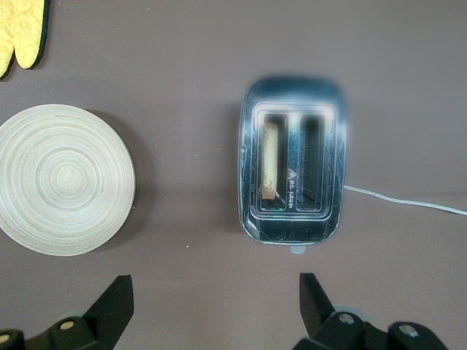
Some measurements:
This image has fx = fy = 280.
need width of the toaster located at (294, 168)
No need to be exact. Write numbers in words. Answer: sixteen centimetres
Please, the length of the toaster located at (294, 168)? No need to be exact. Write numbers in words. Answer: twenty-five centimetres
